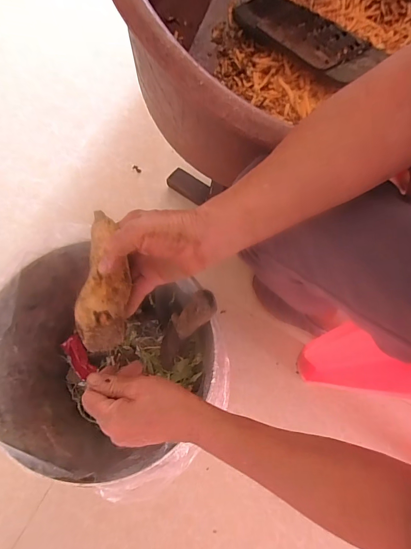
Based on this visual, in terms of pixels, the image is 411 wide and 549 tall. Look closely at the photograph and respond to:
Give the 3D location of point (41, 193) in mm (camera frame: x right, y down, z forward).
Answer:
(-391, -185, 861)

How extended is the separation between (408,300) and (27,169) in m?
0.89

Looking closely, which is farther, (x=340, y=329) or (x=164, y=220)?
(x=340, y=329)

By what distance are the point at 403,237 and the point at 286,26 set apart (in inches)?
15.22

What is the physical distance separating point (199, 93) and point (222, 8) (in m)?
0.39

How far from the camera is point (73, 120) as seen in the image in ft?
3.09

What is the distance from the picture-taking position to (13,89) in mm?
979

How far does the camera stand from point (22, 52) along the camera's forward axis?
1030mm

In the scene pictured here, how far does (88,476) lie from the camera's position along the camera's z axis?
404 mm

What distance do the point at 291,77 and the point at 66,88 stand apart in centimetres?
67.2

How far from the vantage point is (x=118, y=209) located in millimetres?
854

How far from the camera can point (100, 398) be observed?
313mm

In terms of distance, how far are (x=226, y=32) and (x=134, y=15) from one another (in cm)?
34.1

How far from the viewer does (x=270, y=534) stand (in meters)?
0.61

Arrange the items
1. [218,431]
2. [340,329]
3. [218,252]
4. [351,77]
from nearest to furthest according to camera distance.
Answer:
[218,431] < [218,252] < [351,77] < [340,329]

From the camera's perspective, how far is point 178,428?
0.29 meters

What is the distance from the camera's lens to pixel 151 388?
1.002ft

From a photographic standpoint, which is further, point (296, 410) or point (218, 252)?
point (296, 410)

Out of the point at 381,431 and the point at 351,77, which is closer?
the point at 351,77

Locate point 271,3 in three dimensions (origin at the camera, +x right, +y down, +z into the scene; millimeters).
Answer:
(107, -425, 600)

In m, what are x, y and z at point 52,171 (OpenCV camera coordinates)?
(-0.375, -0.244, 0.891)

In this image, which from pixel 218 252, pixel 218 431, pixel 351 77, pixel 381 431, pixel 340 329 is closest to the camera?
pixel 218 431

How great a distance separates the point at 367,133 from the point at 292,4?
44.6 centimetres
